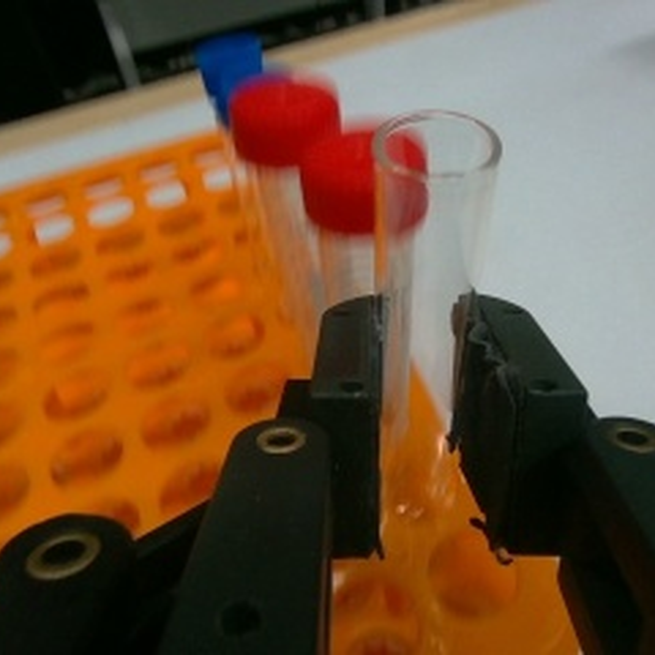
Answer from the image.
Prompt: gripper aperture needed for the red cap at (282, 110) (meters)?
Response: 0.020 metres.

